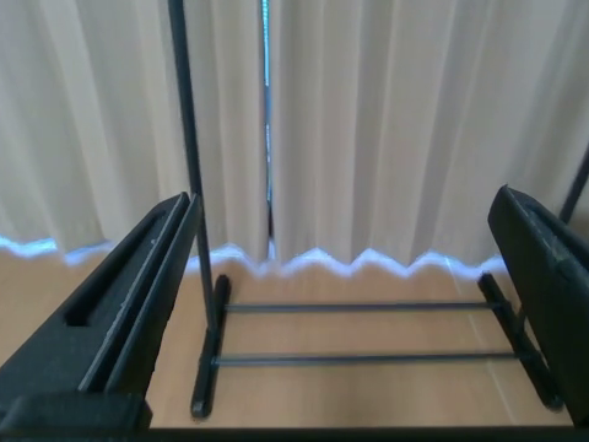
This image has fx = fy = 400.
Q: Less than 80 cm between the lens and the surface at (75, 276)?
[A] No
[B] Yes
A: A
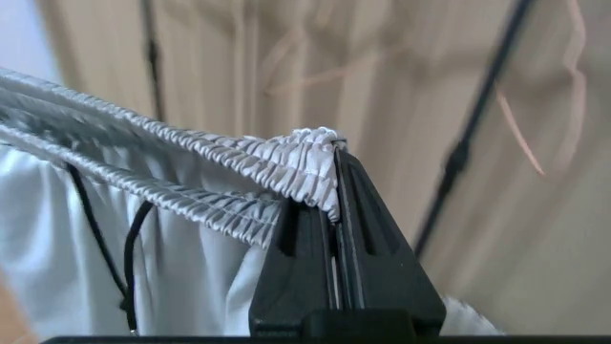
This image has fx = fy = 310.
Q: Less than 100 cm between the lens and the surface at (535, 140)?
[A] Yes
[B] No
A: A
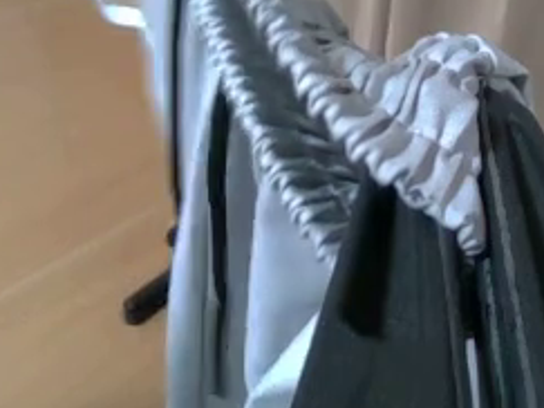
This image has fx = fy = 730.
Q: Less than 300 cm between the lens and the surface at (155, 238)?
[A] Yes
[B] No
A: A
